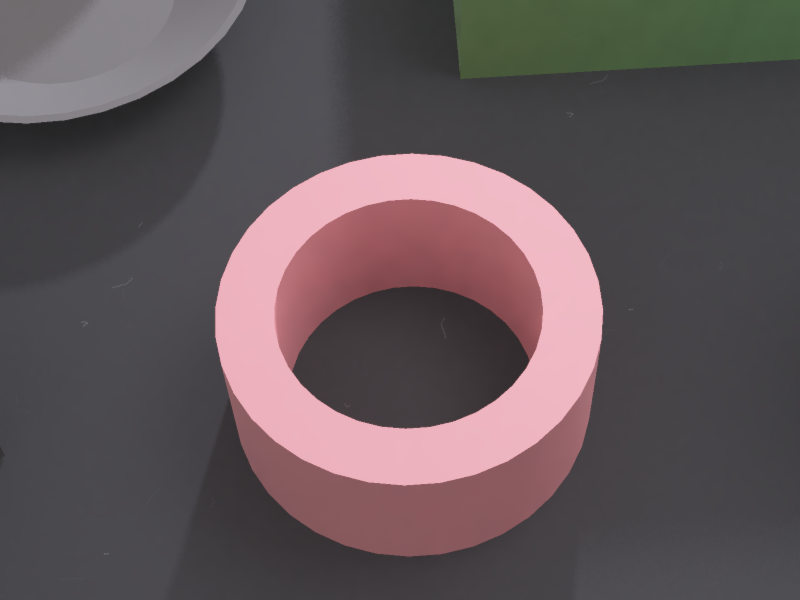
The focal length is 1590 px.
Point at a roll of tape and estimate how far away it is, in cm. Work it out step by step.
Position in the image: (396, 246)
Endpoints: (368, 158), (466, 547)
Span in pixels = √((466 - 368)² + (547 - 158)²) = 401 px
Actual span ≈ 11.9 cm
Distance from the camera = focal length × actual span / span in pixels = 1590 × 11.9 / 401 = 47.2 cm
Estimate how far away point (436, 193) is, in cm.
47.1
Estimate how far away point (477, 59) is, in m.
0.547
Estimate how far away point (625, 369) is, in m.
0.492
